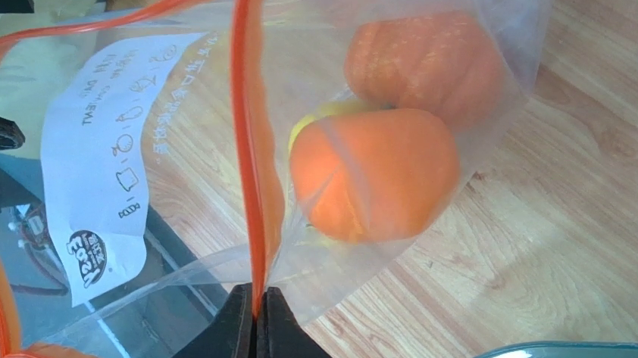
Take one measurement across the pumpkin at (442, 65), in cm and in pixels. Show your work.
True size ≈ 8.0 cm
Edges: (354, 35), (502, 86)
Apparent size = √((502 - 354)² + (86 - 35)²) = 157 px
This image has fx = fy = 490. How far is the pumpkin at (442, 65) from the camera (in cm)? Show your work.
Distance from the camera = focal length · true size / apparent size = 490 · 8.0 / 157 = 25.0 cm
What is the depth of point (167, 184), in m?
0.45
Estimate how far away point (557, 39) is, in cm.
25.5
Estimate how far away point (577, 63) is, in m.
0.25
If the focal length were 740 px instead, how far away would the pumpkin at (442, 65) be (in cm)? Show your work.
Distance from the camera = focal length · true size / apparent size = 740 · 8.0 / 157 = 37.7 cm
